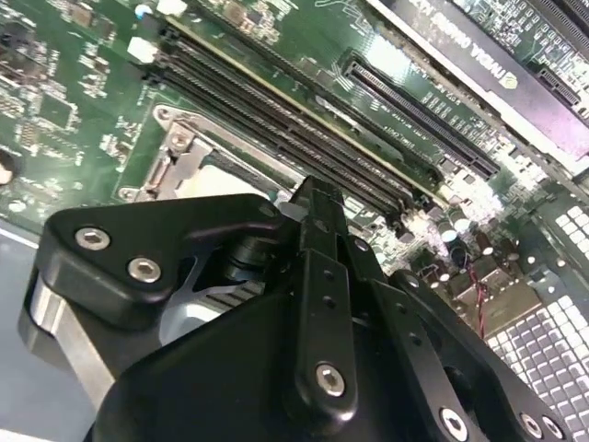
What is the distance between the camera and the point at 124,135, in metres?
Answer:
about 0.183 metres
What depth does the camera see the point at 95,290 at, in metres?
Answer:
about 0.067 metres
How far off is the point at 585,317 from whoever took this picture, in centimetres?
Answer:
about 17.0 centimetres
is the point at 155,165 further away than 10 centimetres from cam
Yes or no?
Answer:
yes
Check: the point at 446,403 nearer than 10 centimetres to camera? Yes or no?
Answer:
yes
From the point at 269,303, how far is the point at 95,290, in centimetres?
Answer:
about 3.7 centimetres
